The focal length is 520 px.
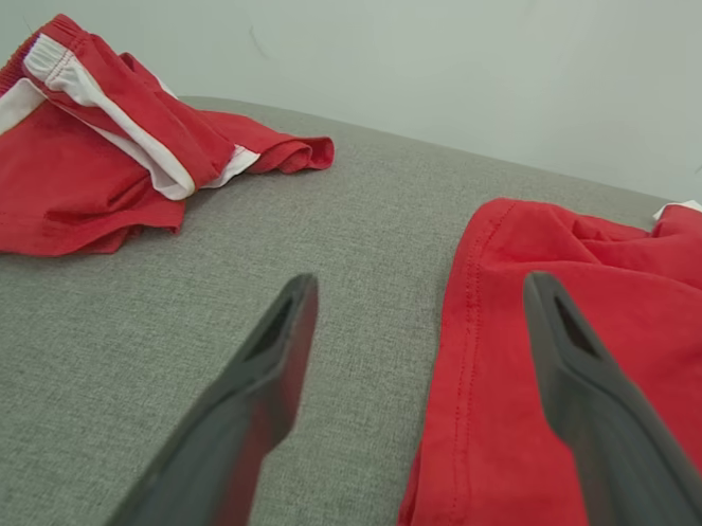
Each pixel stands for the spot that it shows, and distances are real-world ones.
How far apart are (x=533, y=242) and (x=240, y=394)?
0.599 feet

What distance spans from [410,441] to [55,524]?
116 mm

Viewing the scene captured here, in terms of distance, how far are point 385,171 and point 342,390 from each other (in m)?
0.199

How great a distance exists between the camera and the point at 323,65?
598mm

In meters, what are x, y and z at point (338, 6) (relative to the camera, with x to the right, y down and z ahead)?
(-0.014, -0.281, 0.564)

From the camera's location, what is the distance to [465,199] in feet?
1.135

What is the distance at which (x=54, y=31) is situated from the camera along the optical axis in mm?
252

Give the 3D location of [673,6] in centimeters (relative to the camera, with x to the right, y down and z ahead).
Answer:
(33.4, -26.7, 49.1)

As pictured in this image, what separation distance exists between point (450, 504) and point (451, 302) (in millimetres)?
91

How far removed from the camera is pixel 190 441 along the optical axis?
0.241ft

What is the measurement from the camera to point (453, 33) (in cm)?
55.0

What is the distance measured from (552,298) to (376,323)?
151 millimetres

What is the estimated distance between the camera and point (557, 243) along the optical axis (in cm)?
22.9

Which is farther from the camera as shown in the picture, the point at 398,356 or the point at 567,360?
the point at 398,356

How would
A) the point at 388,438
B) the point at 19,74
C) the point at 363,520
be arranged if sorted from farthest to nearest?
the point at 19,74
the point at 388,438
the point at 363,520

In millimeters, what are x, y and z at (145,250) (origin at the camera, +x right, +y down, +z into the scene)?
(-100, -6, 267)

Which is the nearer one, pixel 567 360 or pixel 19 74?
pixel 567 360

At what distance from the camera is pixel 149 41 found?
0.629 meters

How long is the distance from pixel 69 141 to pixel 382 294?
178 millimetres

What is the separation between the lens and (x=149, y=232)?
28.0 cm

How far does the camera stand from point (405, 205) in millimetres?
327

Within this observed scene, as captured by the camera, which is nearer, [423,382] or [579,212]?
[423,382]

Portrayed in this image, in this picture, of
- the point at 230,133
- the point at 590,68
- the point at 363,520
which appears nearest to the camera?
the point at 363,520
